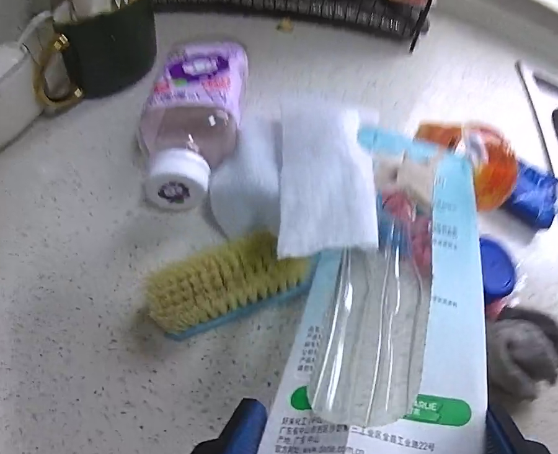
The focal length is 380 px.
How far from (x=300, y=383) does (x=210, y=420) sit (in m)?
0.09

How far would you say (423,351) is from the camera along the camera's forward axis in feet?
0.38

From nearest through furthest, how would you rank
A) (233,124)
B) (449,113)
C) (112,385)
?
(112,385) < (233,124) < (449,113)

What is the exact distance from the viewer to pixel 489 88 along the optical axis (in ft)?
1.18

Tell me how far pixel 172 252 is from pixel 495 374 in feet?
0.71

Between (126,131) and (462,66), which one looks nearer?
(126,131)

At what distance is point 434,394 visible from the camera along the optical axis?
0.10 metres

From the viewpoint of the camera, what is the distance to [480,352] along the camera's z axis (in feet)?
0.37

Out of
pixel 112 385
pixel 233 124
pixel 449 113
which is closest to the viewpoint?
pixel 112 385

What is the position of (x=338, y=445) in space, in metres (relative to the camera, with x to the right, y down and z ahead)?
(0.015, 0.062, 0.095)

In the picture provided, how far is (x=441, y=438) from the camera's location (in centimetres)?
9.2

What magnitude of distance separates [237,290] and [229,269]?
0.042 ft

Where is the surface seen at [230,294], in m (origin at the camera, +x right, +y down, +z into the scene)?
(-0.026, 0.035, 0.201)

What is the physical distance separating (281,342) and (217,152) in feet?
0.42

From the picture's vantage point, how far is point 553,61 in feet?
1.26

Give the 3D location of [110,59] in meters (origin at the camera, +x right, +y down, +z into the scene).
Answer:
(-0.148, -0.145, 0.278)

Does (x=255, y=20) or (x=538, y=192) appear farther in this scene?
(x=255, y=20)

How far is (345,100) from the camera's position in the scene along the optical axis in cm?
31.6

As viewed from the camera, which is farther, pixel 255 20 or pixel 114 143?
pixel 255 20

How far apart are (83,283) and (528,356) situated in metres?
0.29

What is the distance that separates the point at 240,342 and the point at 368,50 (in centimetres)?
31.6

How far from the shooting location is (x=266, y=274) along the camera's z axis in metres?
0.20

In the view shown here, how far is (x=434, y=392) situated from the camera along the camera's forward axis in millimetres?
103
